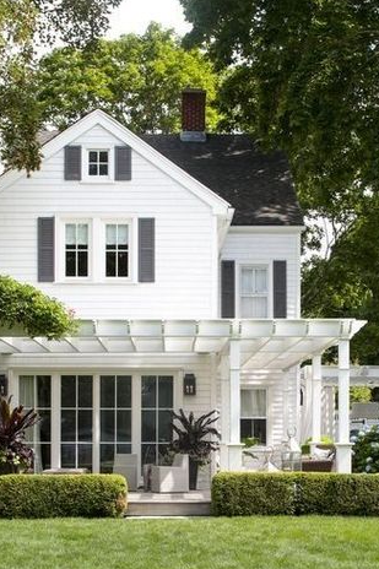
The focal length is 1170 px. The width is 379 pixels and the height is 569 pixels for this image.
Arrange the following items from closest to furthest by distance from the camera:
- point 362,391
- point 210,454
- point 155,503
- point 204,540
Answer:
point 204,540, point 155,503, point 210,454, point 362,391

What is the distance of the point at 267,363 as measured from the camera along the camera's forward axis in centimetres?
2358

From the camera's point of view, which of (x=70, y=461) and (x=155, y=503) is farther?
(x=70, y=461)

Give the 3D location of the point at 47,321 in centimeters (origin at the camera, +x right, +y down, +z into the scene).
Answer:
(-213, 56, 1757)

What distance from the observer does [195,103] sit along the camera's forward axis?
2820 centimetres

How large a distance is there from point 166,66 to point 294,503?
24.5 meters

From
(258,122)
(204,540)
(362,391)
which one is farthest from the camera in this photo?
(362,391)

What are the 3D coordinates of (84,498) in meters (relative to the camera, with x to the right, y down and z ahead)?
(-1.54, 3.13, 17.26)

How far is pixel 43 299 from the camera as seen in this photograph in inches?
696

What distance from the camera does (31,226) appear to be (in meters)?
22.7

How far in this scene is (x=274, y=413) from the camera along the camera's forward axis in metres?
24.0

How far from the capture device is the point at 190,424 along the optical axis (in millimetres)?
20641

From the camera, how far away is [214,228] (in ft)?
73.9

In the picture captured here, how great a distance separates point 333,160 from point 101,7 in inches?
240

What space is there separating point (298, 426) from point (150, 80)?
60.5 feet

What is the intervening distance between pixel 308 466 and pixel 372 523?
4.14 meters

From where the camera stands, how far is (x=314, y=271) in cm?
3355

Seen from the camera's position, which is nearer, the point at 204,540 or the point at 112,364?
the point at 204,540

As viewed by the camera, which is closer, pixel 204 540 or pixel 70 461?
pixel 204 540

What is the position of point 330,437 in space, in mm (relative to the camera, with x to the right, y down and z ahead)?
(3879, 4197, 32265)

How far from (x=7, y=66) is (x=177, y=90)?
18.9 m

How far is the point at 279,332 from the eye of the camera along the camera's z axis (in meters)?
19.2

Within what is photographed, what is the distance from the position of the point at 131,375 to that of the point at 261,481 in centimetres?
548
